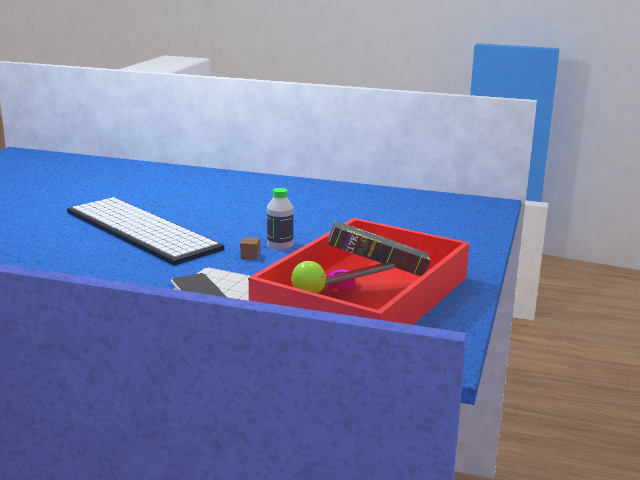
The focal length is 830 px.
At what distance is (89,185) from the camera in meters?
2.19

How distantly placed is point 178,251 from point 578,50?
8.682 feet

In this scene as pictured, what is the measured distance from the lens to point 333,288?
159.0 cm

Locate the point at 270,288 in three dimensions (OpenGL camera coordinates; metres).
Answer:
(-0.085, -0.084, -1.431)

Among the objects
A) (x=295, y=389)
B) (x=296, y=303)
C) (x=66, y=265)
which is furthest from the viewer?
(x=66, y=265)

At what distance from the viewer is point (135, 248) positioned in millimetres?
1773

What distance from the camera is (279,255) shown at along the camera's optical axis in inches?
68.94

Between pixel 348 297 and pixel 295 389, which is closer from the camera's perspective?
pixel 295 389

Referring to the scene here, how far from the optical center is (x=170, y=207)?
2.03 m

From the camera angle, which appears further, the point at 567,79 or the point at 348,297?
the point at 567,79

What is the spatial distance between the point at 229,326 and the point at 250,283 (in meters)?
0.55

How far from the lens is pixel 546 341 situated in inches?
128.04

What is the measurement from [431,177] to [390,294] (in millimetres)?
689

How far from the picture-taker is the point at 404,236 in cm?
169.3

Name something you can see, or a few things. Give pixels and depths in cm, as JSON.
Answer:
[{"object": "bottle", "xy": [280, 220], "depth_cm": 176.0}, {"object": "box", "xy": [378, 248], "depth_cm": 156.1}]

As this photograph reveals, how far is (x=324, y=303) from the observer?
137.9cm

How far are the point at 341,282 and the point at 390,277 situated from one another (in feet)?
0.38

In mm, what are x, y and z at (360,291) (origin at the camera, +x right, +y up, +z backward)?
(77, -98, -1579)
